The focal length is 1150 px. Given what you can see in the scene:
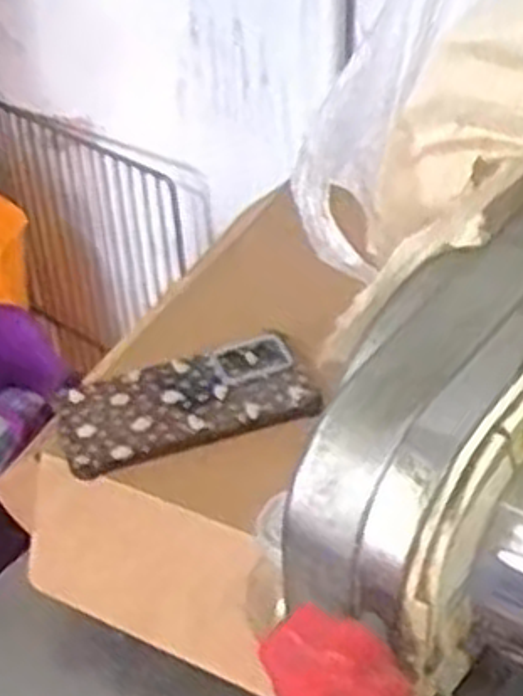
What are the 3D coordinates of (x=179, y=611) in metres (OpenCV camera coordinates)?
(-0.051, 0.164, 0.705)

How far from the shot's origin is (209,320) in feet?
2.902

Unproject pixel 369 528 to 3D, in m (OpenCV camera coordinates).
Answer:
(0.031, 0.052, 0.332)

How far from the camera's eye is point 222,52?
3.417 feet

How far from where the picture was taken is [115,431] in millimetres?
734

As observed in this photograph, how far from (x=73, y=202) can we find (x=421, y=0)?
0.837m

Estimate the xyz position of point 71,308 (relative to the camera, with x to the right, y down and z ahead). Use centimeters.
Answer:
(-22.4, -4.6, 134.4)

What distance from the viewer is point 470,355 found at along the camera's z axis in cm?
35.5

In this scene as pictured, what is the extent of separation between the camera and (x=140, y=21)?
109.6 centimetres

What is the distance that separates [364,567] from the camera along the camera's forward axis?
336 mm

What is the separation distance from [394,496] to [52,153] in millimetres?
974

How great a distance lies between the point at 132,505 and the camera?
722 mm

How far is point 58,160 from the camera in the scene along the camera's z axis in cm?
123.5

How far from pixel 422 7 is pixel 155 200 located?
0.741 m

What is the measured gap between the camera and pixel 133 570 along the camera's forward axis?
0.712 metres
